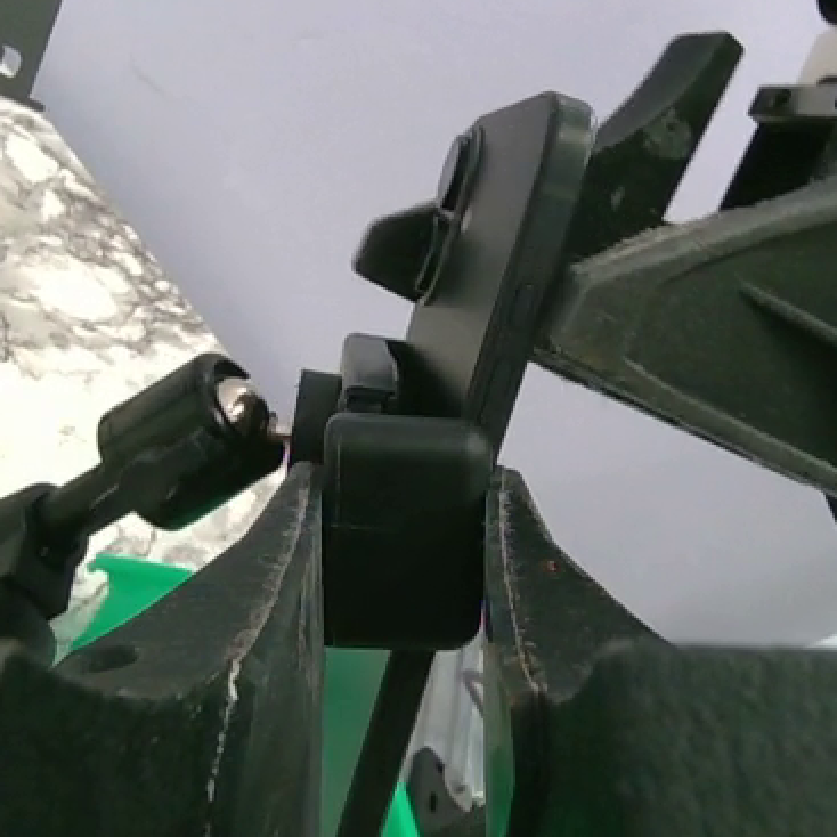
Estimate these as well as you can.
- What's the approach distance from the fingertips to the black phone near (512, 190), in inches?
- 1.3 inches ahead.
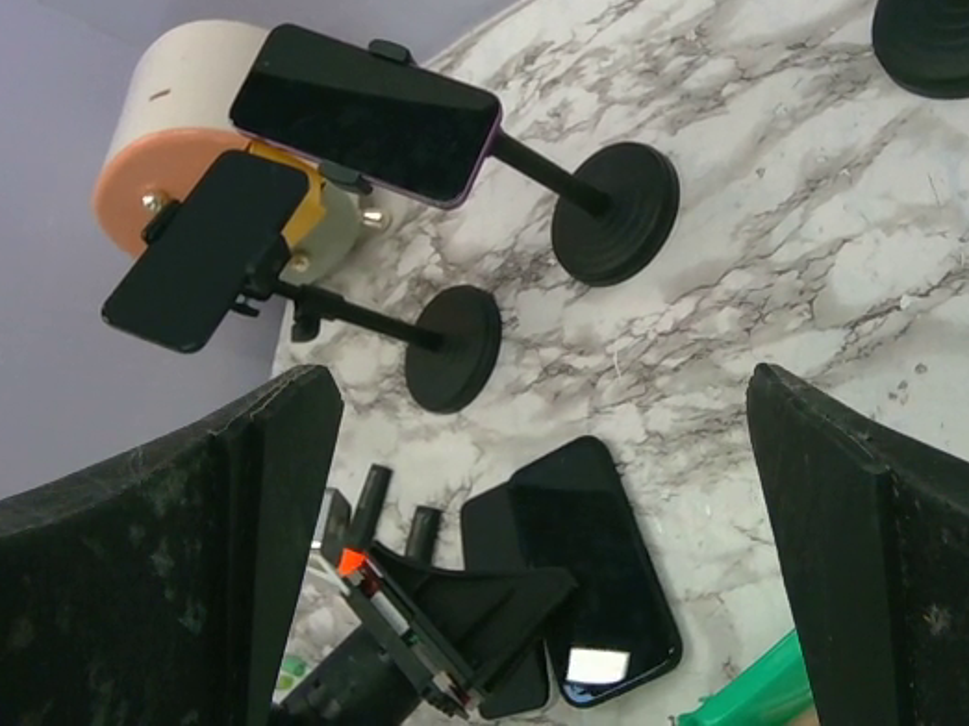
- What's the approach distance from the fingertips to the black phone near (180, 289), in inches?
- 8.2 inches ahead.
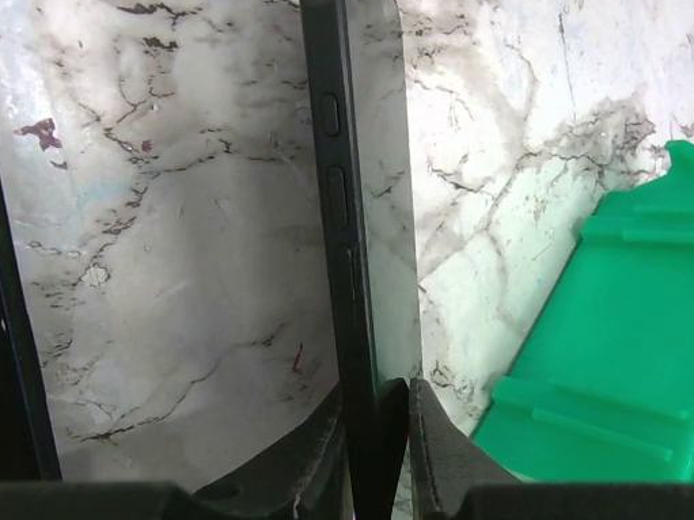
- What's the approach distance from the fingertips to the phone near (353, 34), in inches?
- 0.7 inches ahead.
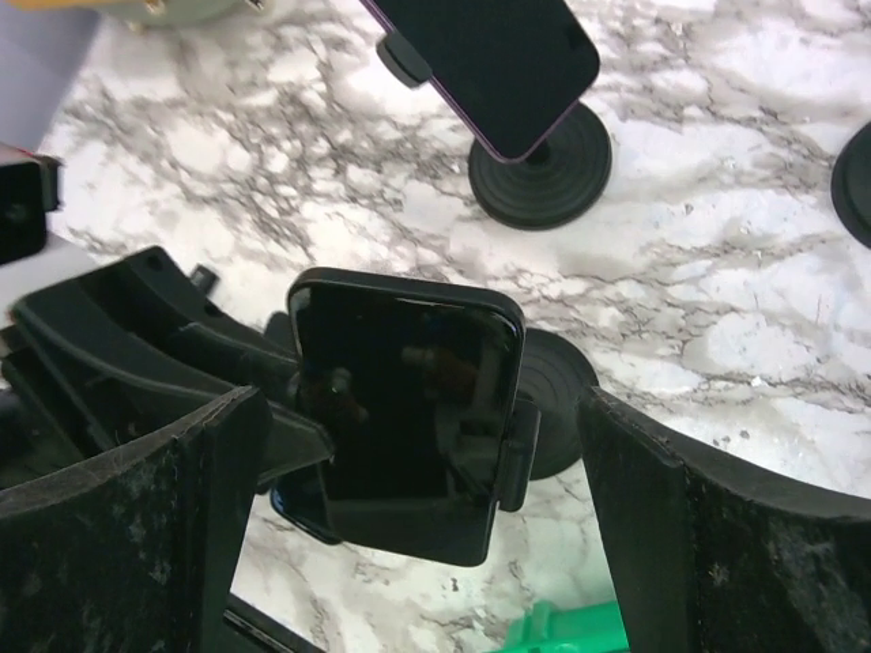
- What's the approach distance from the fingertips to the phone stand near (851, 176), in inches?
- 8.9 inches ahead.
